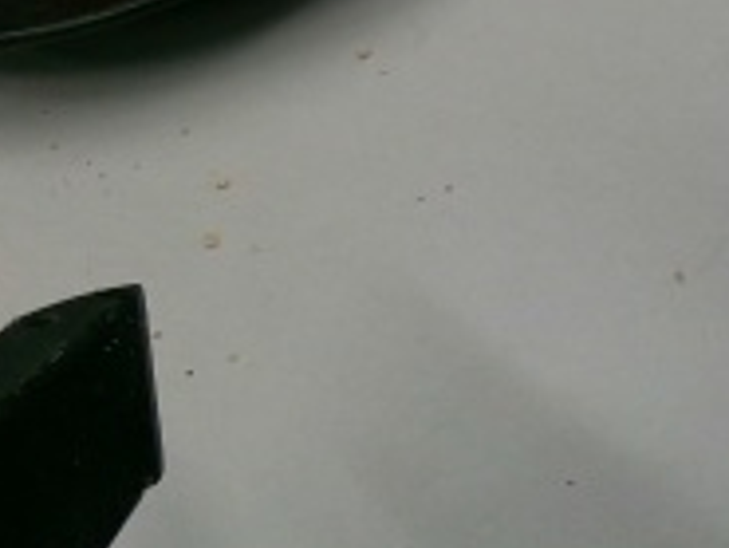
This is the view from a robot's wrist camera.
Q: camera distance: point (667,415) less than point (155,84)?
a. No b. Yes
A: b
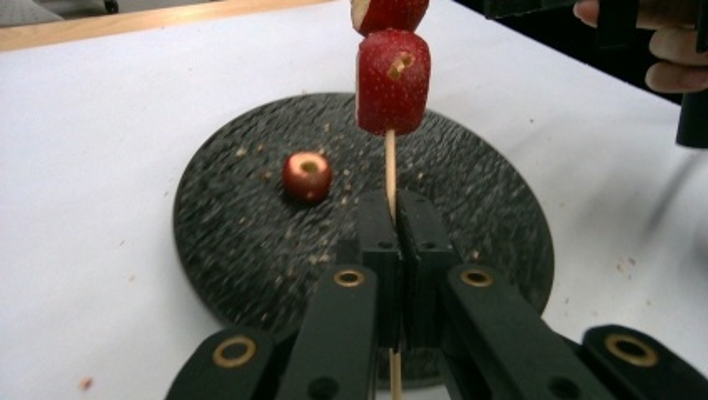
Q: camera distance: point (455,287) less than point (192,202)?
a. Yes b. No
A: a
